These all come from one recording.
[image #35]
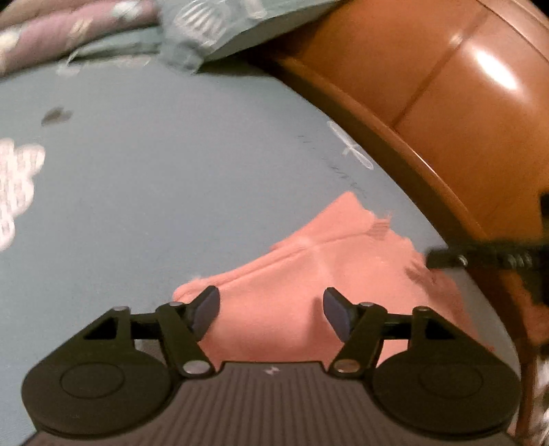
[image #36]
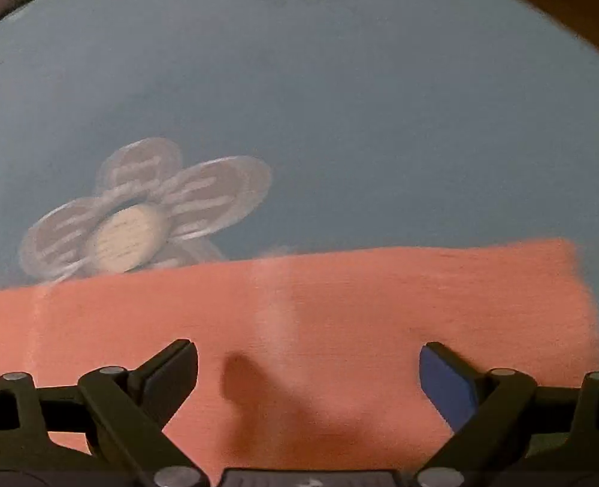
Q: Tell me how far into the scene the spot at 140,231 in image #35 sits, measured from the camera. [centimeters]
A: 15.2 cm
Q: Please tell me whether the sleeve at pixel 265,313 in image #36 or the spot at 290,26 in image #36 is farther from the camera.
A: the spot at 290,26 in image #36
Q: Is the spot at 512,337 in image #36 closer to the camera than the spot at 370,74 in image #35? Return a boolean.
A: true
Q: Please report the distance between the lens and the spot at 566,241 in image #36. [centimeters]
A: 16.7 cm
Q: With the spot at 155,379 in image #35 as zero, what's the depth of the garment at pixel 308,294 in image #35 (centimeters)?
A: 11.6 cm
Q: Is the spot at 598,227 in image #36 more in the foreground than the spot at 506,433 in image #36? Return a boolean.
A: false
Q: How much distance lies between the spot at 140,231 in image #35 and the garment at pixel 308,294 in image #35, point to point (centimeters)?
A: 12.0 cm
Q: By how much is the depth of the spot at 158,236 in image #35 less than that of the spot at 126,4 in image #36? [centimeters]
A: 25.9 cm
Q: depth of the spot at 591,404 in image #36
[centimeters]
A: 6.9 cm
